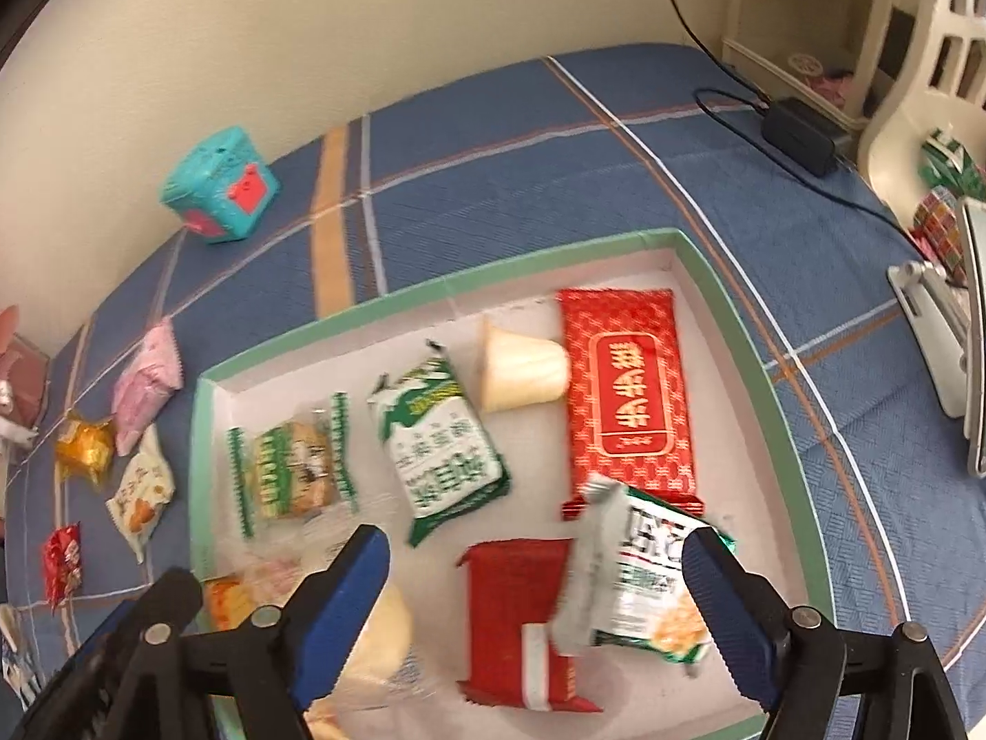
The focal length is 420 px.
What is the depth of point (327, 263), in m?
0.25
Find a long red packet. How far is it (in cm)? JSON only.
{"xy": [624, 382], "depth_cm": 18.4}
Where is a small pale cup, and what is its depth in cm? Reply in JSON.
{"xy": [525, 372], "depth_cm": 17.2}
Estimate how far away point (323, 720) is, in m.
0.14
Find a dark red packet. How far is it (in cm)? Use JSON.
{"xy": [518, 617], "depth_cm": 14.3}
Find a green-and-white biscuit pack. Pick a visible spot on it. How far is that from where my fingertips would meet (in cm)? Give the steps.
Where the fingertips would meet: pixel (534, 528), depth ≈ 12.9 cm
Green-and-white biscuit pack: pixel (445, 441), depth ≈ 16.9 cm
Ahead = object depth - fingertip depth = 16.9 - 12.9 = 4.0 cm
Right of the fingertips ≈ -3.6 cm
Down from the fingertips ≈ -2.5 cm
Straight-line distance = sqrt(ahead^2 + right^2 + down^2) = sqrt(4.0^2 + (-3.6)^2 + (-2.5)^2) = 5.9 cm
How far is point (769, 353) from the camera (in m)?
0.19
